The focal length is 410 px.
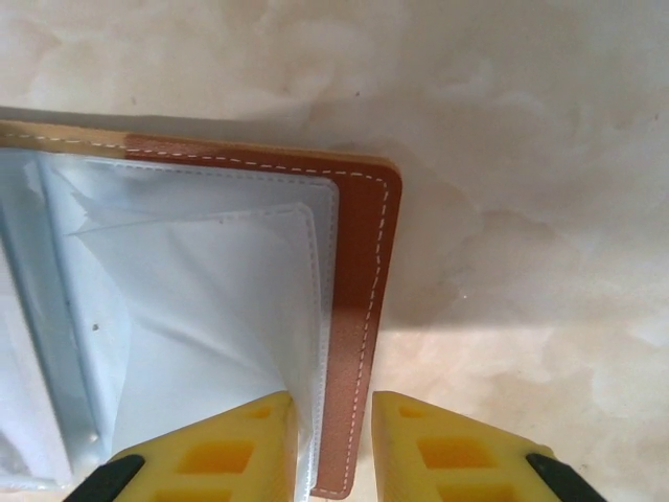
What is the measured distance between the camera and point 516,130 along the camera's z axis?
0.287ft

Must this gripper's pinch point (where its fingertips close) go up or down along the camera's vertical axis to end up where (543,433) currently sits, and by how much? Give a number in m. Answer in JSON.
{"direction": "down", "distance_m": 0.020}

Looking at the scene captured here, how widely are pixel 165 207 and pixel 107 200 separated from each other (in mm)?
13

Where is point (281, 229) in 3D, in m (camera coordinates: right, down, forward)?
(-0.012, -0.006, 0.091)

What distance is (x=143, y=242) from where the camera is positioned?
93 mm

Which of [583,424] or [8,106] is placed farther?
[583,424]

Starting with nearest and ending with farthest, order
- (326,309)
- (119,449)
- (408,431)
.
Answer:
(408,431) < (326,309) < (119,449)

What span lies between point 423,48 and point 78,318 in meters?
0.102

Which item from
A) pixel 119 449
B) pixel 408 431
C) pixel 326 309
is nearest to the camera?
pixel 408 431

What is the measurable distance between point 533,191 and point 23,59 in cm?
11.2

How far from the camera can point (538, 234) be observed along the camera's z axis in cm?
9.8

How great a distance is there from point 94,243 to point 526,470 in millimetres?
96

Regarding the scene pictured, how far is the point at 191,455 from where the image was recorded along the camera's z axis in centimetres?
6.7

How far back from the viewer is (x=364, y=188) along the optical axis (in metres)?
0.088

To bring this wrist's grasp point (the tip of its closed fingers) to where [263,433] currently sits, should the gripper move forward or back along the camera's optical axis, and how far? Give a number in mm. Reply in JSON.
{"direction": "back", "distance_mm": 23}

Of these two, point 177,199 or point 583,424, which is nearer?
point 177,199

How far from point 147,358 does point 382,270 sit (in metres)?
0.065

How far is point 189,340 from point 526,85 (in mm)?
96

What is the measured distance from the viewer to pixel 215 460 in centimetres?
7.1

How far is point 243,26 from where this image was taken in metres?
0.079

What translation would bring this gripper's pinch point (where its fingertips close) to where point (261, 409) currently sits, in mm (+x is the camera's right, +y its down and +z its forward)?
(-15, -5, -12)

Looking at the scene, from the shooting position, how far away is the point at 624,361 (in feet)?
0.374

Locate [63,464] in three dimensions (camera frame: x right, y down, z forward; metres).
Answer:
(-0.075, 0.058, 0.112)

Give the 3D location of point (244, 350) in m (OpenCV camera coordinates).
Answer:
(-0.023, 0.024, 0.104)

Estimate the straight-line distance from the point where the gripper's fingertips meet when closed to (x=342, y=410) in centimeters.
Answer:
2.0

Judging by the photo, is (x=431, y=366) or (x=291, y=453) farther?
(x=431, y=366)

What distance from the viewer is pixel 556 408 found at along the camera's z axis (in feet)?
0.399
